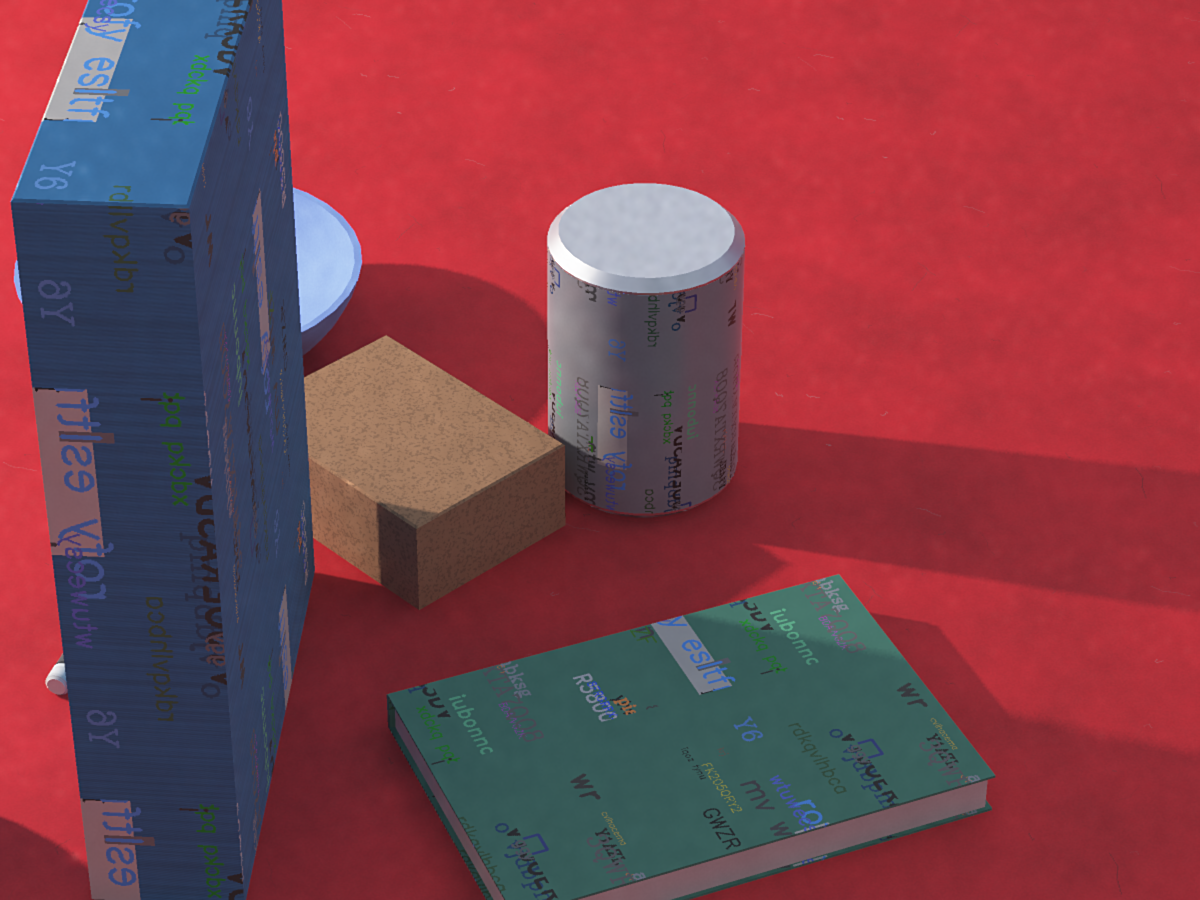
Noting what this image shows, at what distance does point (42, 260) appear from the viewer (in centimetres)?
95.4

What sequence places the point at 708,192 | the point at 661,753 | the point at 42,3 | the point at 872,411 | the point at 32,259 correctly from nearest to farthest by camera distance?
the point at 32,259 < the point at 661,753 < the point at 872,411 < the point at 708,192 < the point at 42,3

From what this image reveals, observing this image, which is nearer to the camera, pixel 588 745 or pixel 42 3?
pixel 588 745

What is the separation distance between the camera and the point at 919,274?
55.71 inches

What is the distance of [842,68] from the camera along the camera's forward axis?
155.8cm

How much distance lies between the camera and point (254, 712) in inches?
43.54

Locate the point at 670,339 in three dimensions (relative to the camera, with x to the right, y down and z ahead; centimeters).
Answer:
(2.6, -4.1, 122.3)

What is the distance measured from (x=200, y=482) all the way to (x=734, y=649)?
0.260 metres

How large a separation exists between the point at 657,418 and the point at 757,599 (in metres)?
0.083

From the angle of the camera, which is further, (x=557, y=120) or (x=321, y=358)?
(x=557, y=120)

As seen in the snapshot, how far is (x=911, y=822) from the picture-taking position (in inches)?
44.54

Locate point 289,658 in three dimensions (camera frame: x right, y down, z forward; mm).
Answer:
(-111, 75, 1186)

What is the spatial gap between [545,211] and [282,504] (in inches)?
13.27

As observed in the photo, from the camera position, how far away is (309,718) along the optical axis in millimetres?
1179

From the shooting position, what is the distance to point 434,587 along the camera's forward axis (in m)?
1.228

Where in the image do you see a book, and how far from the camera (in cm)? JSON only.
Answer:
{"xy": [688, 752], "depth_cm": 114.1}

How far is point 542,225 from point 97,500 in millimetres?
472

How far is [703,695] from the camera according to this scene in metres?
1.166
